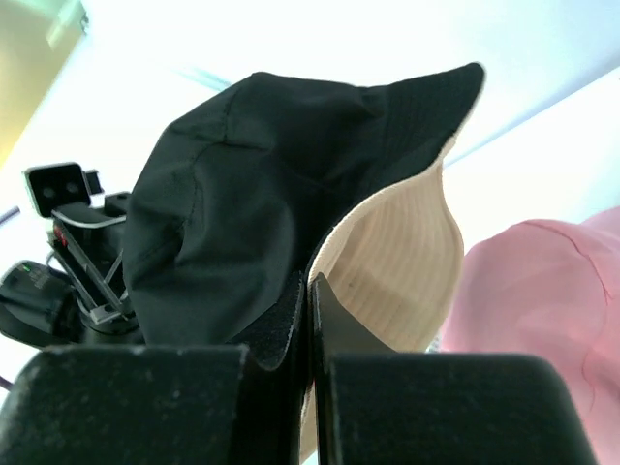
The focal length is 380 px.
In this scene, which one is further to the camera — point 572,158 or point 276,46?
point 276,46

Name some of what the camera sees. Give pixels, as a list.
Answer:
- brim (402, 257)

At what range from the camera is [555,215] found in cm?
54.8

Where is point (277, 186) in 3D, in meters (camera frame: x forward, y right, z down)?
(0.175, -0.015, -0.020)

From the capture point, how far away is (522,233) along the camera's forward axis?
25.9 centimetres

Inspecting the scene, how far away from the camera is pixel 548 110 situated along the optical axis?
648 millimetres

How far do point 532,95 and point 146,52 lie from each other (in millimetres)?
872

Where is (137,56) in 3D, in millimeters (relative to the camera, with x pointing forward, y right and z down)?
(924, -421, -424)

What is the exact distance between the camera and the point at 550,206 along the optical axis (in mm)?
564

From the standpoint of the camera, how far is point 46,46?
0.815m

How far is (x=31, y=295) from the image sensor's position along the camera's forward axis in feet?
1.007

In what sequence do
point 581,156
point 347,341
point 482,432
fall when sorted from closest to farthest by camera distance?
1. point 482,432
2. point 347,341
3. point 581,156

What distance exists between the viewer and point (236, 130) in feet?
0.614

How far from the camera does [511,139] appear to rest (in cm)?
72.8

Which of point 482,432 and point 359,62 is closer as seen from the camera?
point 482,432

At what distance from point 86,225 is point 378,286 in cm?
21.8

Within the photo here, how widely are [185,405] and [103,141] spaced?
101.1cm

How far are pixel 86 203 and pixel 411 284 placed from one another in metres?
0.277
